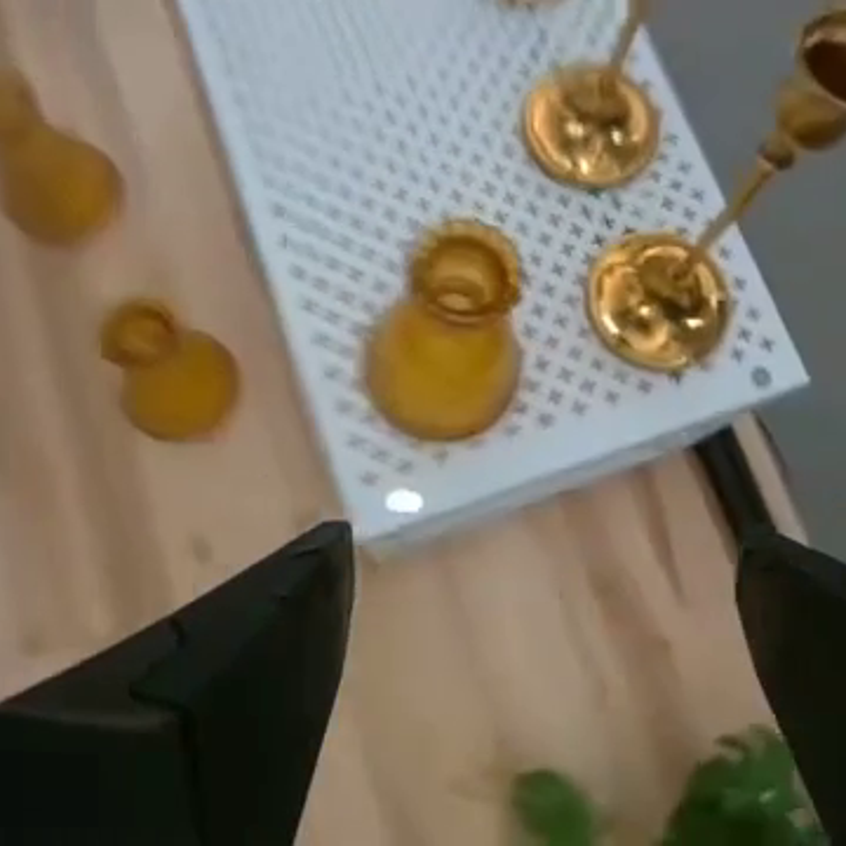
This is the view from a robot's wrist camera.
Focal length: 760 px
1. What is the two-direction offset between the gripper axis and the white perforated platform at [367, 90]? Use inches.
It's 2.4 inches left and 3.1 inches up in the gripper's frame.
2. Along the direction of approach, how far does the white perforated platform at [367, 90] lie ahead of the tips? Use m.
About 0.297 metres, forward only.
